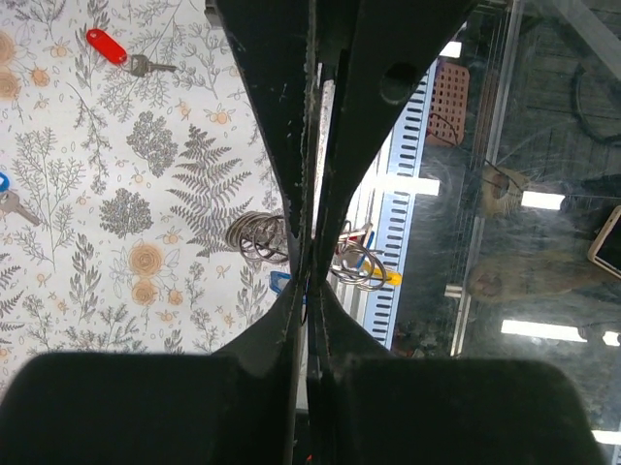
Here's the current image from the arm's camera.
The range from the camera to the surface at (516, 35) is 45.1 cm.
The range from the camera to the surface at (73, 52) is 42.5 cm.
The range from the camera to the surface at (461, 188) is 46.5 cm.
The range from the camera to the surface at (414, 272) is 47.3 cm.
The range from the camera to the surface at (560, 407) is 3.1 cm.
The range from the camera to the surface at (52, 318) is 45.6 cm.
